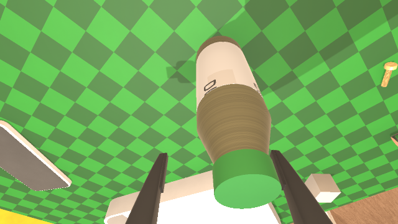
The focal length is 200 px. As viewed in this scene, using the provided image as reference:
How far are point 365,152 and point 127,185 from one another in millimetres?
369

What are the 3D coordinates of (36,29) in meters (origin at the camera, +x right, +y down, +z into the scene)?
(-0.144, -0.073, 0.179)

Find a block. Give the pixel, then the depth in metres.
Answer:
(323, 187), 0.307 metres

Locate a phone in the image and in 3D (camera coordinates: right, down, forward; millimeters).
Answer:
(28, 162), at (-239, 70, 284)

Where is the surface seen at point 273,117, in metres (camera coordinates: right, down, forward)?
(0.091, 0.006, 0.248)

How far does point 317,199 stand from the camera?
31.6 cm

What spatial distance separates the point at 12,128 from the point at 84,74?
0.135 meters

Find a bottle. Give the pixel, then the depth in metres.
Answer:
(233, 126), 0.101 metres

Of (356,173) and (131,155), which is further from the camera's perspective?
(356,173)

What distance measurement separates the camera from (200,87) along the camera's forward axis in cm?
13.9

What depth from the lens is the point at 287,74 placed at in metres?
0.211

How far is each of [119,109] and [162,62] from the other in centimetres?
8.3

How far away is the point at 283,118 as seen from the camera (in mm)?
250

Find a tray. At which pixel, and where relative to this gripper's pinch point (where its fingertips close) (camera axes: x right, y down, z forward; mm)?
(192,206), offset (-26, 149, 240)

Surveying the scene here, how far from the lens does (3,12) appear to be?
6.69 inches

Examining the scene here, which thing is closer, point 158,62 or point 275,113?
point 158,62

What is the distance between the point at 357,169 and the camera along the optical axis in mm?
320

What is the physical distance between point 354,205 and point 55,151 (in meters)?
2.245

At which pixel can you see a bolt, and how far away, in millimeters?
(388, 72), 203 millimeters

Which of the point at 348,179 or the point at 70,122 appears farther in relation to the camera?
the point at 348,179

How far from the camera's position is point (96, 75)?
209mm

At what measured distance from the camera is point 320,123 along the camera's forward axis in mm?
255
